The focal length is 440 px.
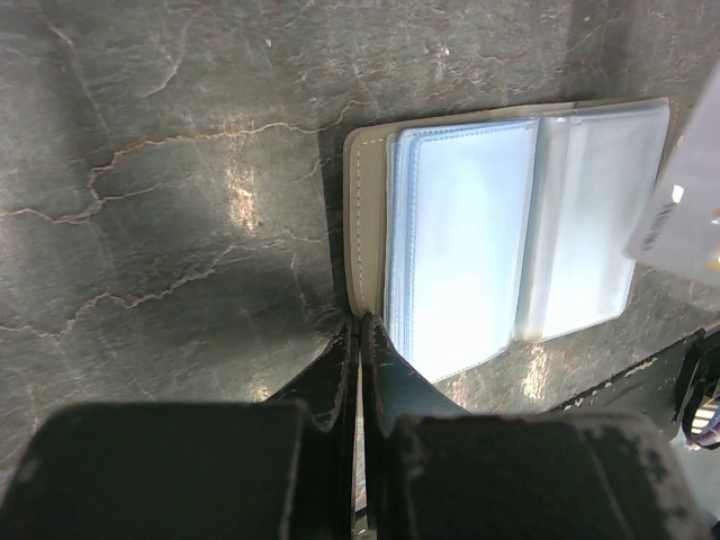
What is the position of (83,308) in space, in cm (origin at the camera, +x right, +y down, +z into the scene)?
(-6.9, 0.9, 10.6)

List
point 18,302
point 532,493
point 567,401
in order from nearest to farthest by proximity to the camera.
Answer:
1. point 532,493
2. point 18,302
3. point 567,401

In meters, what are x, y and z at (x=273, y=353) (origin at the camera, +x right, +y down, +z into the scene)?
(-0.029, 0.026, 0.140)

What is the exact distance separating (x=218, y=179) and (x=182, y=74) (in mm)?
25

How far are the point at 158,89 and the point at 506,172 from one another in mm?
110

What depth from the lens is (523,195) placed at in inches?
6.33

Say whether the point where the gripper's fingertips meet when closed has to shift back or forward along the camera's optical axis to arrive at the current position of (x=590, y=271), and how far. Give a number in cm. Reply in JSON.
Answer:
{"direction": "forward", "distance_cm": 4.1}

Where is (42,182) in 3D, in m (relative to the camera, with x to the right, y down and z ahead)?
(-0.070, -0.019, 0.094)

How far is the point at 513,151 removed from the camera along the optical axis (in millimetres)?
150

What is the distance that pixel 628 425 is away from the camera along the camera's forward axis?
3.3cm

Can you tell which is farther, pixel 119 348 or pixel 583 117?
pixel 583 117

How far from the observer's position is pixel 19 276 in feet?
0.32

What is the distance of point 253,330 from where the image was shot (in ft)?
0.44

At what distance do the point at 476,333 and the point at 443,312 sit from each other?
0.076 ft

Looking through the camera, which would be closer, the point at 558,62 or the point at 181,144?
the point at 181,144

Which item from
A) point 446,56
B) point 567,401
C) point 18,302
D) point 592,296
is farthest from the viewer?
point 567,401

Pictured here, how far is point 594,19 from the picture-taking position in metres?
0.17

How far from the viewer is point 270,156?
118mm

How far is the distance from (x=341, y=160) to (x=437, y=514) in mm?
113

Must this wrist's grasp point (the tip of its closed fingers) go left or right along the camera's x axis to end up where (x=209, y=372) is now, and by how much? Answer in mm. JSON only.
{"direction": "left", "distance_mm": 44}

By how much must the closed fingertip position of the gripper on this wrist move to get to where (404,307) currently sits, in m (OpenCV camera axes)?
(0.015, -0.007, 0.001)

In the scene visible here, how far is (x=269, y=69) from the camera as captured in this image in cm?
11.1

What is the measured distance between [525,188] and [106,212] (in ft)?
0.44

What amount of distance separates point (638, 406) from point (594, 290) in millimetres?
195

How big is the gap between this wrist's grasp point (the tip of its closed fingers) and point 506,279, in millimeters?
64

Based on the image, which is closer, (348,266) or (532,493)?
(532,493)

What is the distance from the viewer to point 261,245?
12.6 cm
